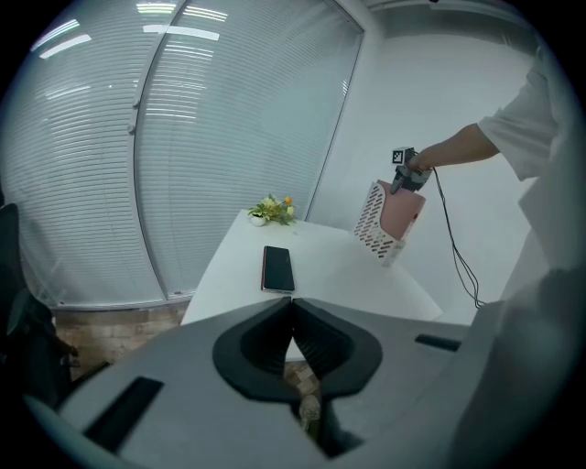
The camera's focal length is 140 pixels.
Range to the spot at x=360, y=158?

993 millimetres

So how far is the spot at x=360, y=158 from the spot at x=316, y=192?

485 millimetres

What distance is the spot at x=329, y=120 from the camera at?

759 millimetres

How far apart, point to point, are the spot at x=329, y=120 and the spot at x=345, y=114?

174 millimetres

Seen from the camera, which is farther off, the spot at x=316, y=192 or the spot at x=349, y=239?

The spot at x=316, y=192

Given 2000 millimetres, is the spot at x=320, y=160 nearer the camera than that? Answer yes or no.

Yes

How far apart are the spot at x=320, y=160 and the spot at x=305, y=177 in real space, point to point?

161 millimetres

